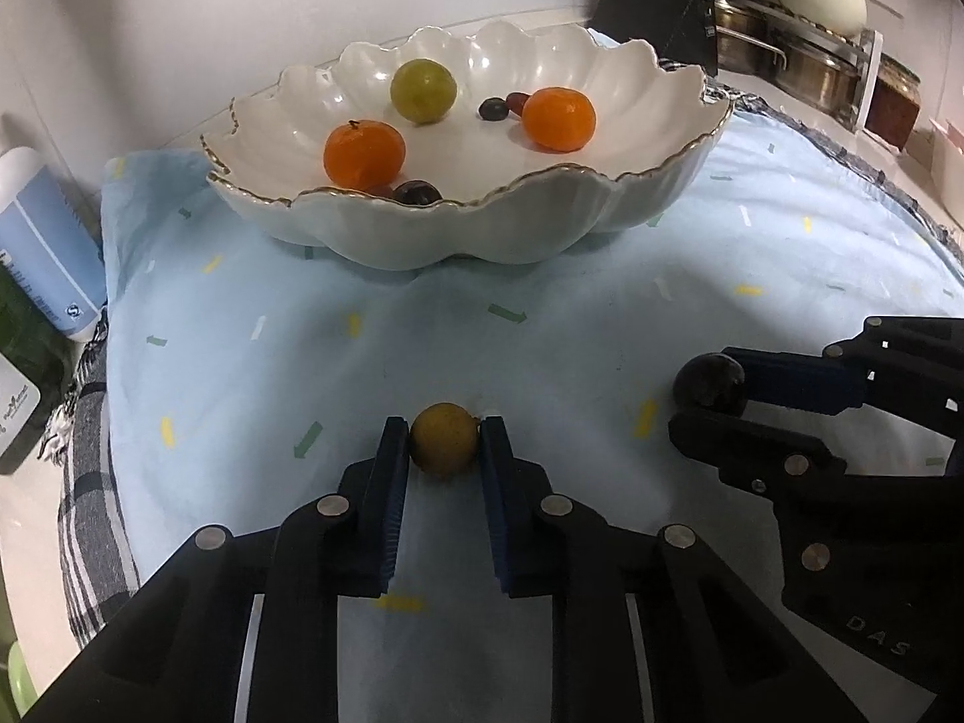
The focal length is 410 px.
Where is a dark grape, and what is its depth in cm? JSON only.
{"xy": [416, 192], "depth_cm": 17.5}
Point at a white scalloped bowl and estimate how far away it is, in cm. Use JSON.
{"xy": [516, 202], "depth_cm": 10.6}
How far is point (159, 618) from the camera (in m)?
0.04
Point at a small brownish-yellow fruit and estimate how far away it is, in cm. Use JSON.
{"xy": [442, 432], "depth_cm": 11.3}
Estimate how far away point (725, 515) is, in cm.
9.9
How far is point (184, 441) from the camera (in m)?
0.14
